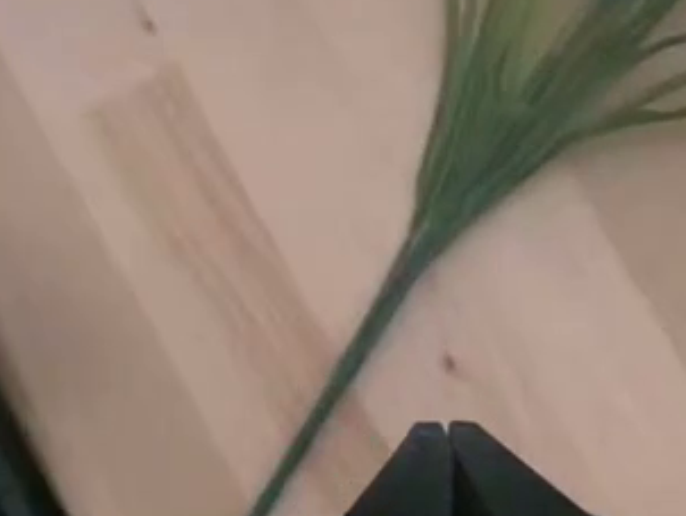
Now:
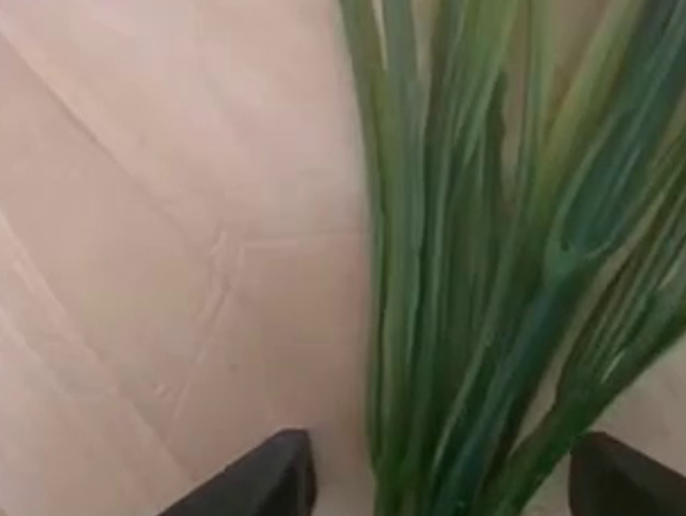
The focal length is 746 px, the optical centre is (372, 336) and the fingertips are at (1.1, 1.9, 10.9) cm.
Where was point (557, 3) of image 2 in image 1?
[538, 18]
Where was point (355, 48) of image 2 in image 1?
[448, 12]
